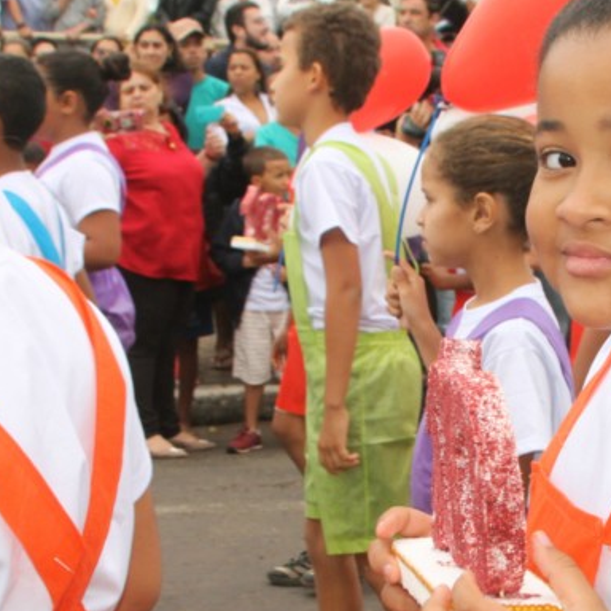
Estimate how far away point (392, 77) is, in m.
5.781
